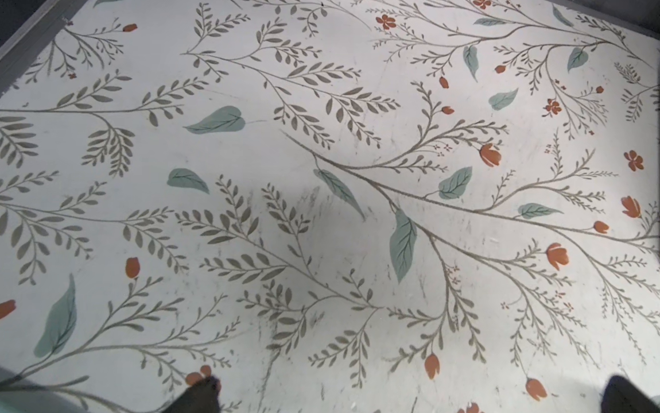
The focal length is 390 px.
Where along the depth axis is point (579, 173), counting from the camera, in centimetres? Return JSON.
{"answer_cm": 24.2}
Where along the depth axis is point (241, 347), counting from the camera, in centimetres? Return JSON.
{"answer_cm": 20.0}
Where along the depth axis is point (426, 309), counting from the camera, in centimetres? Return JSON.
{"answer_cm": 20.7}
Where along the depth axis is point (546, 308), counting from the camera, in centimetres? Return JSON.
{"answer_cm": 20.7}
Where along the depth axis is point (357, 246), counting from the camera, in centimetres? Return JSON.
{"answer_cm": 22.0}
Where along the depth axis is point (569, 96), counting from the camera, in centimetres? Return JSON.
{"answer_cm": 26.8}
